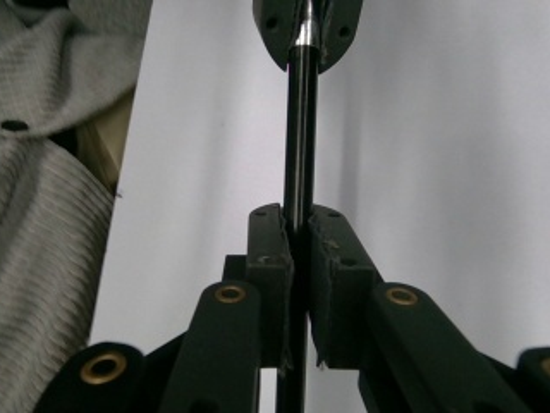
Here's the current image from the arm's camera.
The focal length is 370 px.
[request] What is the distance between the camera and the spot at (378,260) in mm?
[reply] Estimated at 165 mm.
[request] What is the Euclidean distance between the spot at (365,42) and the spot at (378,260) in mm?
[reply] That's roughly 112 mm.
[request] what's the real distance the spot at (186,181) to the spot at (533,98)
Use mm.
[reply] Roughly 174 mm.
[request] How far back from the lens is the spot at (406,93) in mm?
[reply] 188 mm.
[request] Let me know the depth of the spot at (186,181). Use mm.
[reply] Estimated at 170 mm.
[request] From the spot at (525,78), how far is the spot at (415,212) in mm?
[reply] I'd say 94 mm.
